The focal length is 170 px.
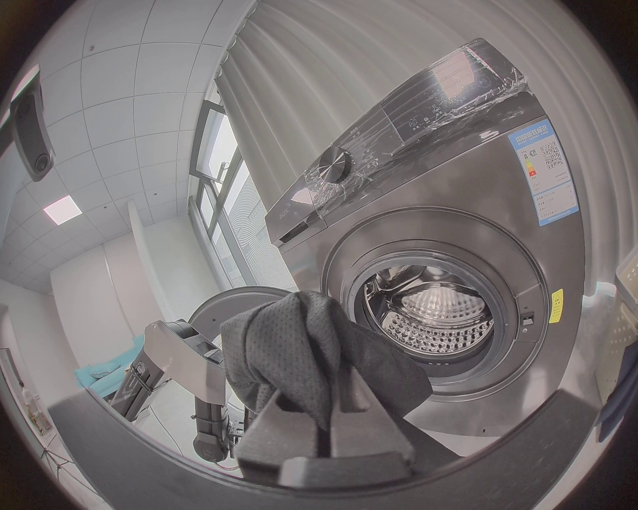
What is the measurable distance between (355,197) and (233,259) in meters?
2.941

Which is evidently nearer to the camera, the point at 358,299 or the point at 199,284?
the point at 358,299

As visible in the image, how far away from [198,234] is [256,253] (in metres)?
2.080

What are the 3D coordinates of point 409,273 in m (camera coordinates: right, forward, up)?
(0.303, 0.542, -0.064)

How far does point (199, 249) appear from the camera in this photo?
3330 millimetres

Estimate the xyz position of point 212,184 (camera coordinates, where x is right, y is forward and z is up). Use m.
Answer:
(-1.821, 2.520, 1.178)

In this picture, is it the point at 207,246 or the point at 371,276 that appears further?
the point at 207,246

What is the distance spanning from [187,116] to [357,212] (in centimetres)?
261.3

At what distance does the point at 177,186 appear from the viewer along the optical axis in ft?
8.327

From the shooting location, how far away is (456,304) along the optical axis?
0.461 metres

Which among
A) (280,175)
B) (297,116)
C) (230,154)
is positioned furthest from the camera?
(230,154)

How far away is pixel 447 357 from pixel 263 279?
2.332 metres

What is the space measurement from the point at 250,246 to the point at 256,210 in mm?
602

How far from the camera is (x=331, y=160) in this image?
24.9 centimetres

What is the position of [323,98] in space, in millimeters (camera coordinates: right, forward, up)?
(15, 677, 773)

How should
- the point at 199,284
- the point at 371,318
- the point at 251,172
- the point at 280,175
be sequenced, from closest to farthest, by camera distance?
the point at 371,318 → the point at 280,175 → the point at 251,172 → the point at 199,284

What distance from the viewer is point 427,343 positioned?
1.309 ft

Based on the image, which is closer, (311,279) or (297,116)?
(311,279)

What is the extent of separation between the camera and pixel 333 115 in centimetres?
69.0

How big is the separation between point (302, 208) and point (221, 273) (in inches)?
140.86

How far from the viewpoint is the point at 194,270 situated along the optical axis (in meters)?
3.140

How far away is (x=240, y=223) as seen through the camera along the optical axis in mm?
2284

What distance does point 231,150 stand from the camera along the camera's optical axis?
68.74 inches
